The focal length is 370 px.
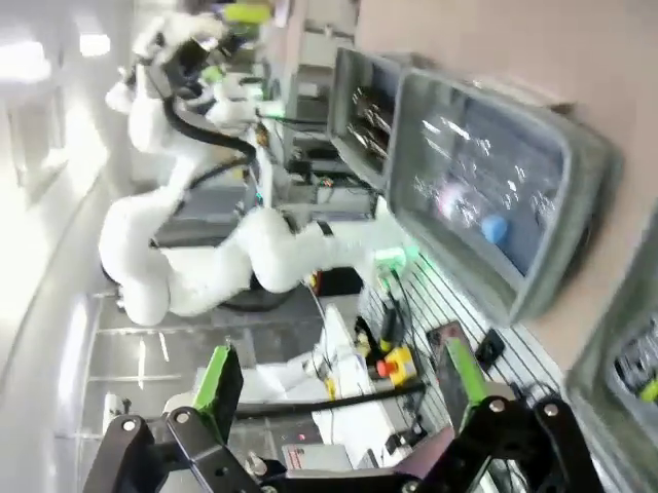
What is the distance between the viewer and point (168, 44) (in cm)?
50.1

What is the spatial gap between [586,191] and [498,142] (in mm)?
190

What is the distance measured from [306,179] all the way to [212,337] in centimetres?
194.0

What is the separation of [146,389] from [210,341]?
814 mm

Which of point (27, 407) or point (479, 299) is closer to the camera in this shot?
point (479, 299)

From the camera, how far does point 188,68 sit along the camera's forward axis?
51.6 centimetres

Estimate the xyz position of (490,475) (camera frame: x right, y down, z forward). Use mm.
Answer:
(326, 448, 607)

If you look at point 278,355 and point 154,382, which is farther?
point 278,355

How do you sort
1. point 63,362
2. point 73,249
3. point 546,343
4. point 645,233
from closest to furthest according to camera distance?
point 645,233
point 546,343
point 63,362
point 73,249

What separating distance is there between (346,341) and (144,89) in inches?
33.64

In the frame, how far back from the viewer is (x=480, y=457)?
0.081m

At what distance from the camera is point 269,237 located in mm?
835

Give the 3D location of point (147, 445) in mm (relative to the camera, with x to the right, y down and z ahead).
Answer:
(-52, 55, 87)

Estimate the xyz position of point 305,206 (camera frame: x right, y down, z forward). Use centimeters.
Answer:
(-17.0, -33.3, 265.5)

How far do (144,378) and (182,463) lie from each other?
3555mm

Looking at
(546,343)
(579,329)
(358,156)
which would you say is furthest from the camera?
(358,156)

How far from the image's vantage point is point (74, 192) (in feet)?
9.591

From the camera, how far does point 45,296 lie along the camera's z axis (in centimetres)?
226.6

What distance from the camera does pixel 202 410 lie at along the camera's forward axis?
9.9cm

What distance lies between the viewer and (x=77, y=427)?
2.306 meters

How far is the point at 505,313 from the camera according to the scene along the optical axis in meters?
0.369

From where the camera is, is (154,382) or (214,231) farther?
(214,231)

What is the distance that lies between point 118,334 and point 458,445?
392.0cm
